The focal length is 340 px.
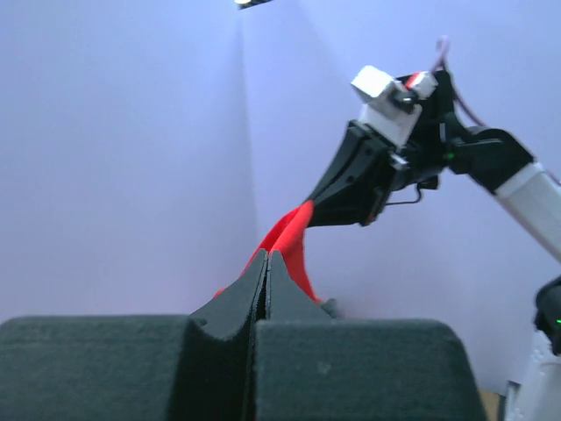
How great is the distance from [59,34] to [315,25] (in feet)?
1.895

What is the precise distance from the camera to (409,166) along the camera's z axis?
1.129 ft

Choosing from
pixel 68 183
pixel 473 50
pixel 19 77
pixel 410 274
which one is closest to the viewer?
pixel 19 77

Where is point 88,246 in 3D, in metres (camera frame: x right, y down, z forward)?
(-0.411, 0.066, 0.718)

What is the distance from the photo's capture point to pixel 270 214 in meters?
1.104

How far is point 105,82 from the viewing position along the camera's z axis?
0.704 metres

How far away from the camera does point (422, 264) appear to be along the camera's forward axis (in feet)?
2.812

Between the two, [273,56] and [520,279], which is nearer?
[520,279]

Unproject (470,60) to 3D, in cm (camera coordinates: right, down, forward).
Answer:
(40.4, -33.1, 73.2)

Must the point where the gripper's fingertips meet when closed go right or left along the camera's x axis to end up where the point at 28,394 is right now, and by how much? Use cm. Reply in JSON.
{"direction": "left", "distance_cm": 1.6}

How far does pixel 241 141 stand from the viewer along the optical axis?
3.410 ft

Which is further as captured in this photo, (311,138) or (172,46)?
(311,138)

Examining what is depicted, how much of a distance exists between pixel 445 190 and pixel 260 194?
21.55 inches

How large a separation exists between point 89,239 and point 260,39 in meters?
0.690

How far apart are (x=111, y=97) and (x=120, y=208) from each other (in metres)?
0.237

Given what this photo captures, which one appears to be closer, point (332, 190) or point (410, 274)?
point (332, 190)

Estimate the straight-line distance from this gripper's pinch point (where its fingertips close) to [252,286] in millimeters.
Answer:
47

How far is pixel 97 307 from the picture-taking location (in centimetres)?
75.0

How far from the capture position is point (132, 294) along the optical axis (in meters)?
0.815

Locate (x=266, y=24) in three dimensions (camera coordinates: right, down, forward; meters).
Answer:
(-0.044, -0.528, 0.945)

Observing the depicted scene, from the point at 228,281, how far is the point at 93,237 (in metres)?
0.449

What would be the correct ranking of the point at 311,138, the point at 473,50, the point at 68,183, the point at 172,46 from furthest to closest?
1. the point at 311,138
2. the point at 172,46
3. the point at 473,50
4. the point at 68,183

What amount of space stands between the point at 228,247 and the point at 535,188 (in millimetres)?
821

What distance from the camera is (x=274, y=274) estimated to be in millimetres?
113

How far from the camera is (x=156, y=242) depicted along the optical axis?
849 millimetres

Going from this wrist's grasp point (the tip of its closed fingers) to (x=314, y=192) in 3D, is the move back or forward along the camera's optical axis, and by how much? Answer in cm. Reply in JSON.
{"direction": "forward", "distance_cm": 22.3}

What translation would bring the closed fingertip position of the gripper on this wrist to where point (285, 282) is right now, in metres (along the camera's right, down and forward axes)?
(0.007, 0.002, -0.044)
